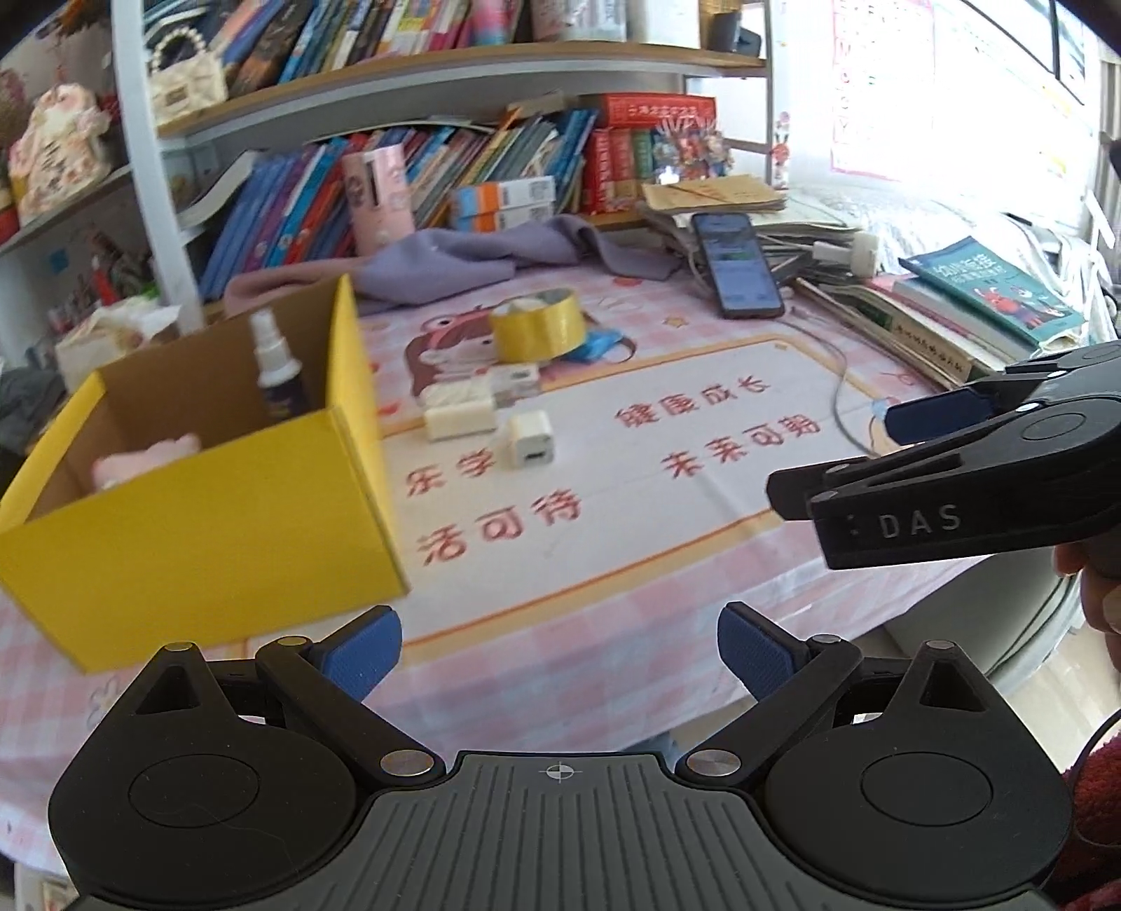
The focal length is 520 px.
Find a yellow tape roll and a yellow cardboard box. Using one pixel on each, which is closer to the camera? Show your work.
Yellow tape roll: pixel (538, 324), depth: about 40.7 cm
Yellow cardboard box: pixel (211, 519), depth: about 19.0 cm
Compare the depths: 19.0 < 40.7
Answer: yellow cardboard box
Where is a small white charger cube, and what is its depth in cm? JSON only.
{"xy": [531, 439], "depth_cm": 32.5}
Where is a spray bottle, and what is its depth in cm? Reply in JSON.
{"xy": [277, 372], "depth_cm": 31.0}
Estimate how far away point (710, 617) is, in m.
0.25
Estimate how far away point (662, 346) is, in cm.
46.3
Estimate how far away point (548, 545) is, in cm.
28.7
